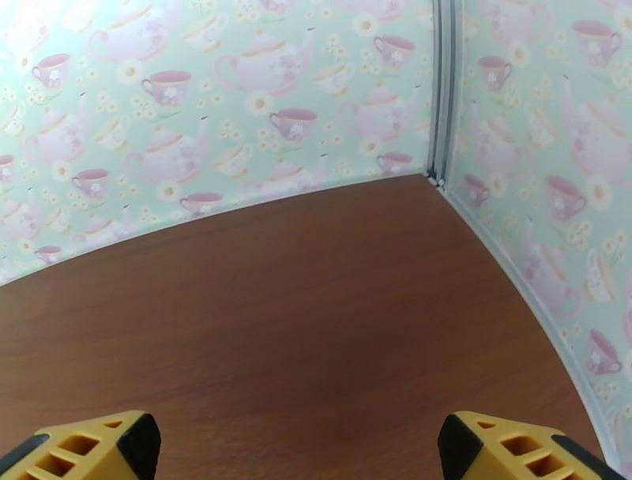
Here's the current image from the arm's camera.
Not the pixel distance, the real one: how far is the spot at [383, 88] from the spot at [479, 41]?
Around 17.5 centimeters, point to point.
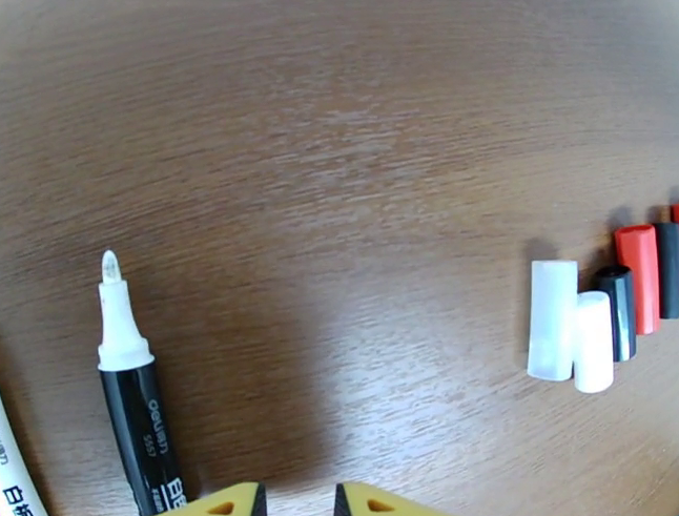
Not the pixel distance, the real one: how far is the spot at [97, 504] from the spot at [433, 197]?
Around 13.2 centimeters, point to point.
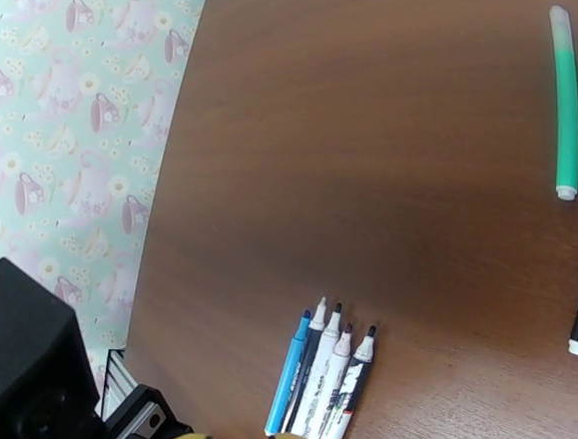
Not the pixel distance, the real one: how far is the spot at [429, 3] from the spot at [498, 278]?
Around 23.4 centimeters, point to point.
